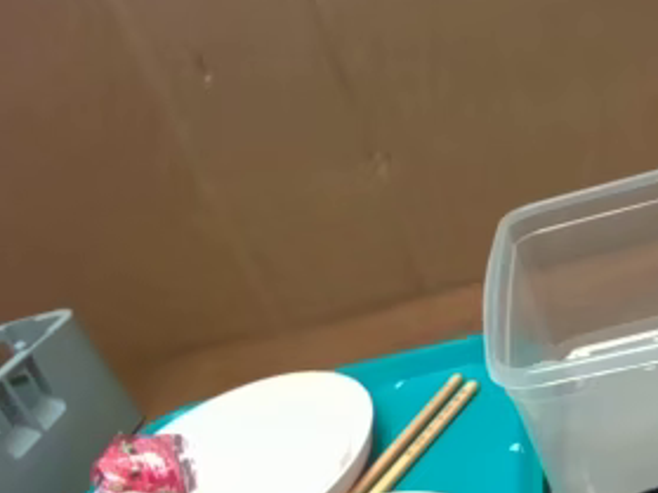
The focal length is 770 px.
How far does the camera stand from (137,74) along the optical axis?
0.63m

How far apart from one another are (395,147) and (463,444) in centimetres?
25.2

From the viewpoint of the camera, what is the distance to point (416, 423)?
46.0 cm

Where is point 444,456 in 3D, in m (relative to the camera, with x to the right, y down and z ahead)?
(0.066, 0.120, 0.426)

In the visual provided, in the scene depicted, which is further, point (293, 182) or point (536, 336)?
point (293, 182)

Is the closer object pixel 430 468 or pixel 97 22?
pixel 430 468

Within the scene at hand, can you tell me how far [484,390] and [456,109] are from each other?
21.7cm

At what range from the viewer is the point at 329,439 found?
48.0cm

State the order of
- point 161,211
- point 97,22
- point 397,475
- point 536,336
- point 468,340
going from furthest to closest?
1. point 161,211
2. point 97,22
3. point 468,340
4. point 397,475
5. point 536,336

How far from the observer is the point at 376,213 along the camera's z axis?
620 mm

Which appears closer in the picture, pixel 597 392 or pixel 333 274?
pixel 597 392

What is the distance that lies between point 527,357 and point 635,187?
0.13 metres

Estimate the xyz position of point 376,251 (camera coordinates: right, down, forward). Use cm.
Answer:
(4.1, 0.4, 63.3)

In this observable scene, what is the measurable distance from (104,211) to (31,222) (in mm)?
70

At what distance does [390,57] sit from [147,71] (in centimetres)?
18.8

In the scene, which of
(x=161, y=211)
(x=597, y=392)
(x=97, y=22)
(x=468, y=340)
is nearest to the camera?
(x=597, y=392)

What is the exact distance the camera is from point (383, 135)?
0.59 metres

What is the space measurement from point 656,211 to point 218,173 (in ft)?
1.17

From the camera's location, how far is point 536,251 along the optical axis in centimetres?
42.5

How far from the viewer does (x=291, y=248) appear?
652mm

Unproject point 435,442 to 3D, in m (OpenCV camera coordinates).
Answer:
(0.064, 0.116, 0.445)

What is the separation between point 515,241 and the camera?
420mm

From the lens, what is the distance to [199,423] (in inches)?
21.50
